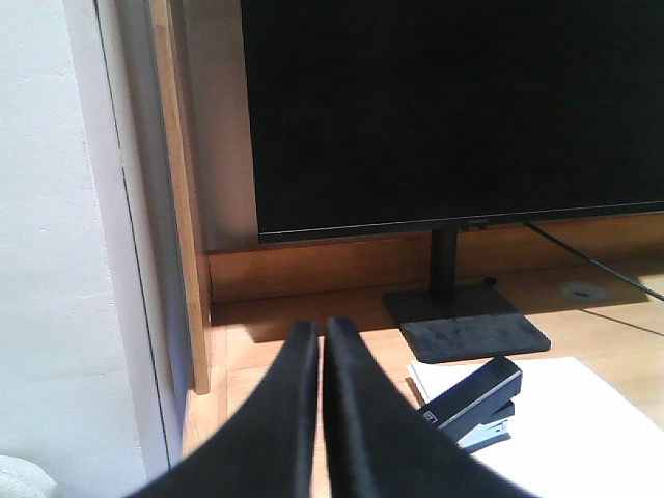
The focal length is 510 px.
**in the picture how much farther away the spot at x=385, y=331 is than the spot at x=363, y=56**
Roughly 14.9 centimeters

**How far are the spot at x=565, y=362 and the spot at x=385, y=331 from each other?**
Roughly 21.5 centimeters

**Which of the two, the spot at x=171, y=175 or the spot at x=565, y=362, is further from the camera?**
The spot at x=565, y=362

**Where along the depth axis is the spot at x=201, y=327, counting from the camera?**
Roughly 54.5 centimeters

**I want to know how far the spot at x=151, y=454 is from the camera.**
Roughly 60.4 centimeters

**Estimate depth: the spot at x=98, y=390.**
Roughly 53.9 centimeters

